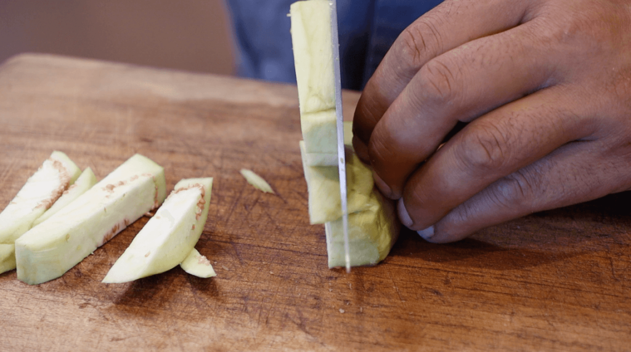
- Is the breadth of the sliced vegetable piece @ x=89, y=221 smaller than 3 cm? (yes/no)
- Yes.
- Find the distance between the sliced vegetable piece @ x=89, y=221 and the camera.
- 18.9 cm.
